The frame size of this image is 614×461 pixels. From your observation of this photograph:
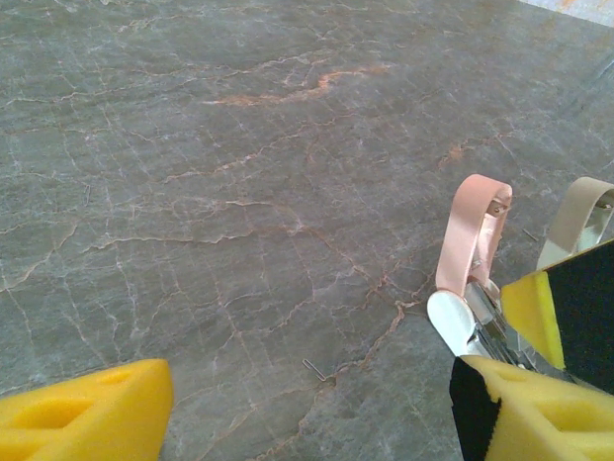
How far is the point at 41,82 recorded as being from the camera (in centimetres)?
21.0

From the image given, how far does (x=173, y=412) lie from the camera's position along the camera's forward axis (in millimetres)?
141

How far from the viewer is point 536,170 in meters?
0.319

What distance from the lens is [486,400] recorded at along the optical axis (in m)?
0.075

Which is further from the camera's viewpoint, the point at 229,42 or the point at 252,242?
the point at 229,42

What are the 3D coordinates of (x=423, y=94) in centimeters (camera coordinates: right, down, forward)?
(10.0, -11.6, 33.3)

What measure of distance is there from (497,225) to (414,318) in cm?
6.2

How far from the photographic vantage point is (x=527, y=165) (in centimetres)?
31.9

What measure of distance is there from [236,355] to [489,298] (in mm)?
129

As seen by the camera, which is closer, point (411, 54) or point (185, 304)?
point (185, 304)

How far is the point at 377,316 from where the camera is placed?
19.2 centimetres

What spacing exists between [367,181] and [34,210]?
177 millimetres

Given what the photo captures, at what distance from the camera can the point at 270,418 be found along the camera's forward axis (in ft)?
0.493

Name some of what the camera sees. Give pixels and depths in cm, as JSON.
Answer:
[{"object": "table", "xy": [192, 143], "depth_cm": 21.9}]

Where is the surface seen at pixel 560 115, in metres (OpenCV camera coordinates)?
(0.260, -0.118, 0.398)

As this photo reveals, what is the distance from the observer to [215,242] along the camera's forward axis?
7.37 inches

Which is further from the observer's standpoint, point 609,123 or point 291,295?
point 609,123

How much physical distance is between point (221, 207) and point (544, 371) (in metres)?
0.190
